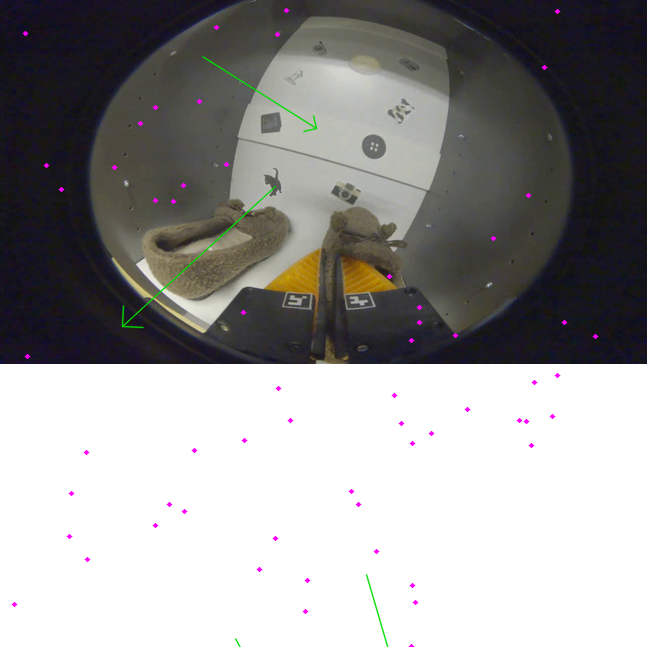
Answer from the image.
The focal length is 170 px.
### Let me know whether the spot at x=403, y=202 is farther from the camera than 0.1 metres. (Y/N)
Y

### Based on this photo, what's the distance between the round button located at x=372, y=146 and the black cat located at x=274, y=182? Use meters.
approx. 0.176 metres

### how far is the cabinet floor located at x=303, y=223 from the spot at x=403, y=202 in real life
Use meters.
approx. 0.175 metres

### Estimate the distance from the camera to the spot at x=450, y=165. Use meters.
approx. 0.202 metres

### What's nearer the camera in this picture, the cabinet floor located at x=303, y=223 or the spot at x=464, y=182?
the spot at x=464, y=182

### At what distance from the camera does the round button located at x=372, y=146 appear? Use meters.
approx. 0.244 metres

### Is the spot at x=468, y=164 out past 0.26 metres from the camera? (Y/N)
N

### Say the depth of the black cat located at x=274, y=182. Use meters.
approx. 0.268 metres

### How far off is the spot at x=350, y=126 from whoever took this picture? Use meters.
approx. 0.241 metres

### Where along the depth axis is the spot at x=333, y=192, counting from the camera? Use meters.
approx. 0.264 metres

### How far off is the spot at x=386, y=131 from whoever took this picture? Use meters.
approx. 0.238 metres

